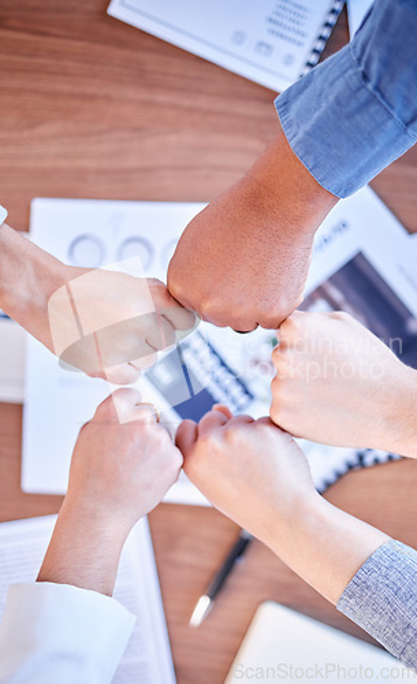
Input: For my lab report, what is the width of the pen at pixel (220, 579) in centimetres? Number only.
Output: 1.2
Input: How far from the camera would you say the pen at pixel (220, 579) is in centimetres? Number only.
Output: 98.5
